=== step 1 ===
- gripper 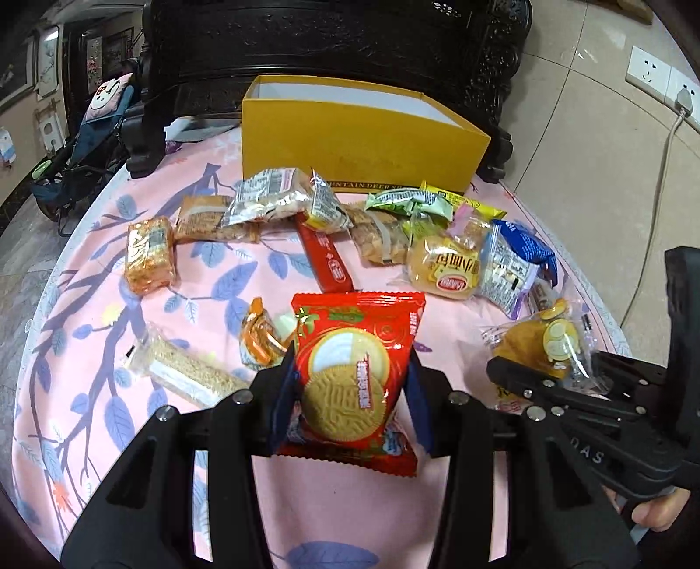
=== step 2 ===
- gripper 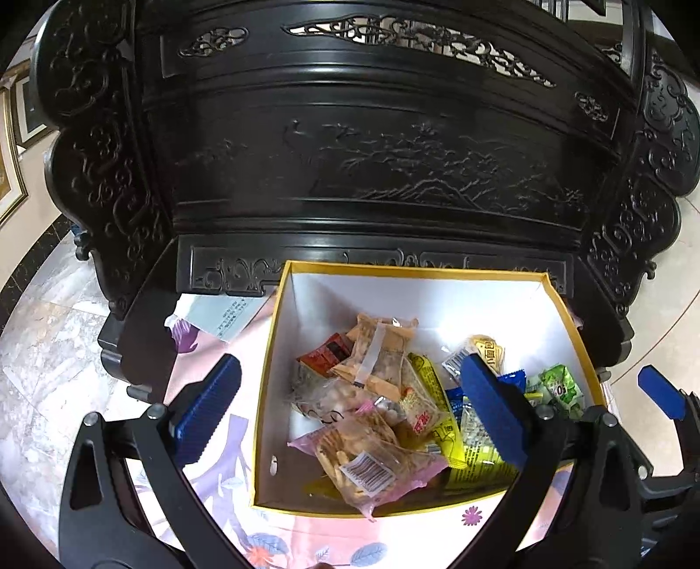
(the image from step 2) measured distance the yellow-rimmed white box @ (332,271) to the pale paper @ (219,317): 195 mm
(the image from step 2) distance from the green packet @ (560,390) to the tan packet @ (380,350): 197 mm
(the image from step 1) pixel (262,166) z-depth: 282 mm
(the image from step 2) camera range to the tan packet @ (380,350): 241 mm
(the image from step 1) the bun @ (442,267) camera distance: 225 mm
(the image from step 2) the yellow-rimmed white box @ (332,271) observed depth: 279 mm
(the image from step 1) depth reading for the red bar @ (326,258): 237 mm
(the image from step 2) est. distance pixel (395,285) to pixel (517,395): 219 mm
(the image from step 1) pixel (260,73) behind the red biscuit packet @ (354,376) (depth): 293 mm
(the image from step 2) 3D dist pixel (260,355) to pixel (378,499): 235 mm
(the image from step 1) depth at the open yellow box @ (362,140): 282 mm
